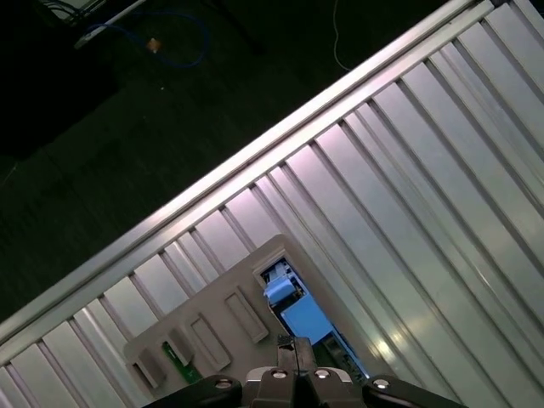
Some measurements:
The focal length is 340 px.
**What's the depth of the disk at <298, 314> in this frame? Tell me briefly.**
Approximately 200 millimetres.

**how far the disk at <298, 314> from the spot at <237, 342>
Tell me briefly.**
Best guess: 167 millimetres.

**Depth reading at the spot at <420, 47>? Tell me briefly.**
370 millimetres from the camera.

